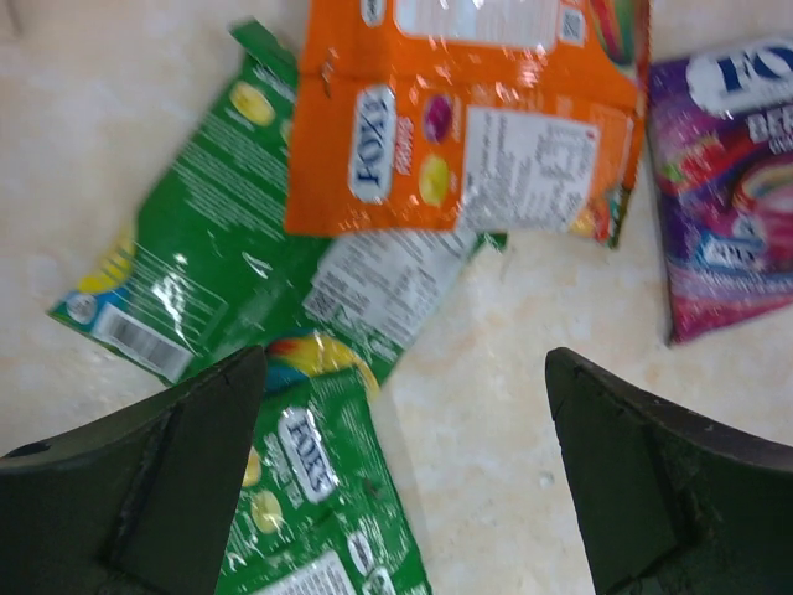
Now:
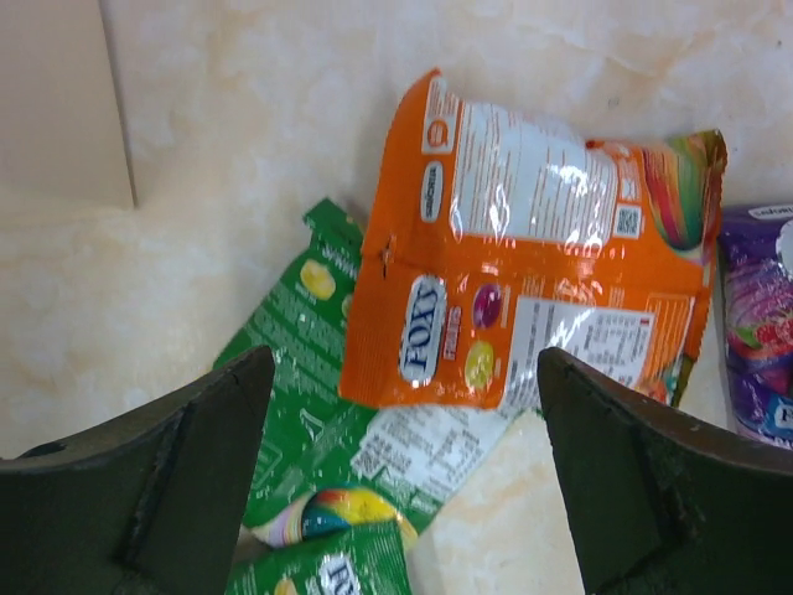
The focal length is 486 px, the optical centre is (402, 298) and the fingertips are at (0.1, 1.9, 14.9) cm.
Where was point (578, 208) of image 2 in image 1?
[524, 9]
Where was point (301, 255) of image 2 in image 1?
[231, 78]
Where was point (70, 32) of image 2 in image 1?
out of view
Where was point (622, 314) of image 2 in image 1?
[569, 125]
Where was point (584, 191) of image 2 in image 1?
out of view
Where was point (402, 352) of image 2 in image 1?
[351, 174]
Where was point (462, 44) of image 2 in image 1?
out of view
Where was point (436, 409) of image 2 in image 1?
[391, 241]
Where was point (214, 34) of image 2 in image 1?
out of view
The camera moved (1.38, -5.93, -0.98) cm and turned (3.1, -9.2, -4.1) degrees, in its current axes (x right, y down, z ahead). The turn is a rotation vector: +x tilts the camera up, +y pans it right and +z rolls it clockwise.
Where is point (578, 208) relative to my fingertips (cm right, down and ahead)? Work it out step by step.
Match in image 1: (524, 9)
Lens distortion: small
With the camera's turn undone = (524, 9) rotated by (-3.1, 9.2, 4.1) degrees = (626, 40)
Shift in y = 40 - 208 = -168 px
Pixels from centre = 40 - 298 = -258 px
Depth = (focal length * move down - pixels from centre * move ahead) / shift = (486 * (-5.93) - (-258) * (-0.98)) / (-168) = (-2881.98 - 252.84) / (-168) = -3134.82 / (-168) = 18.7 cm
Right of the camera = (x - centre x) * depth / focal length = (578 - 402) * 18.7 / 486 = 6.8 cm
Down from the camera = (y - centre y) * depth / focal length = (208 - 298) * 18.7 / 486 = -3.5 cm
Offset = (right, down, depth) - fingertips = (6.8, -3.5, 18.7) - (0.1, 1.9, 14.9) = (6.7, -5.4, 3.8) cm
If I closed now, would that point be between the fingertips? no
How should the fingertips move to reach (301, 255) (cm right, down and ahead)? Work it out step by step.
Match in image 1: (231, 78)
Lens distortion: small
With the camera's turn undone = (231, 78) rotated by (-3.1, 9.2, 4.1) degrees = (331, 109)
Shift in y = 109 - 255 = -146 px
Pixels from centre = 109 - 298 = -189 px
Depth = (focal length * move down - pixels from centre * move ahead) / shift = (486 * (-5.93) - (-189) * (-0.98)) / (-146) = (-2881.98 - 185.22) / (-146) = -3067.2 / (-146) = 21.0 cm
Right of the camera = (x - centre x) * depth / focal length = (301 - 402) * 21.0 / 486 = -4.4 cm
Down from the camera = (y - centre y) * depth / focal length = (255 - 298) * 21.0 / 486 = -1.9 cm
Offset = (right, down, depth) - fingertips = (-4.4, -1.9, 21.0) - (0.1, 1.9, 14.9) = (-4.5, -3.8, 6.1) cm
If I closed now, would that point be between the fingertips? no
